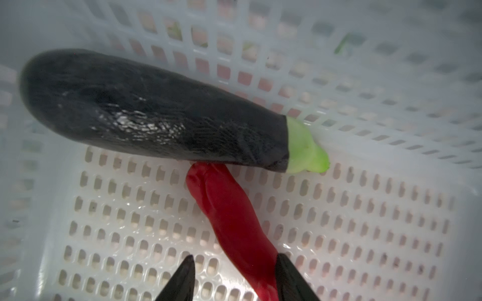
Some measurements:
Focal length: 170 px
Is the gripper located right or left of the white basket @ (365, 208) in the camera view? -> left
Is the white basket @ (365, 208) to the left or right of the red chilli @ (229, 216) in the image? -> right
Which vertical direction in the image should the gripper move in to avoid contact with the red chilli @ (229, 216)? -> down
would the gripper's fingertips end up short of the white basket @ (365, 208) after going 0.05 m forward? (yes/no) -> no
